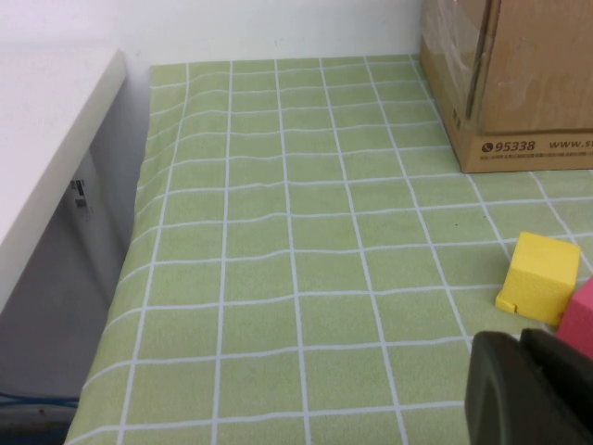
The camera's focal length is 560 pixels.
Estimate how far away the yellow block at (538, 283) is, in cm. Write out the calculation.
True span ≈ 5.1 cm
Endpoints: (527, 317), (553, 239)
Span in the image = sqrt((553 - 527)^2 + (317 - 239)^2) = 82 px
Distance = focal length * true span / span in the image = 560 * 5.1 / 82 = 34.8 cm
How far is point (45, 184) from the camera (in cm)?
44.5
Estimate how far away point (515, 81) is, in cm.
39.9
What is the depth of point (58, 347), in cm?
81.1
